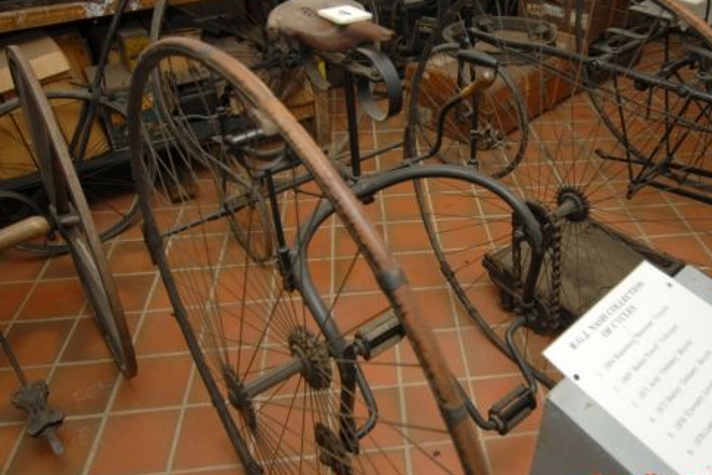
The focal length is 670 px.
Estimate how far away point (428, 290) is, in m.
1.672
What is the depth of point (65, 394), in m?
1.409
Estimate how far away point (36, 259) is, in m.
1.730
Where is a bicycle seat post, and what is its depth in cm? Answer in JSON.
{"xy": [352, 122], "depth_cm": 141.1}
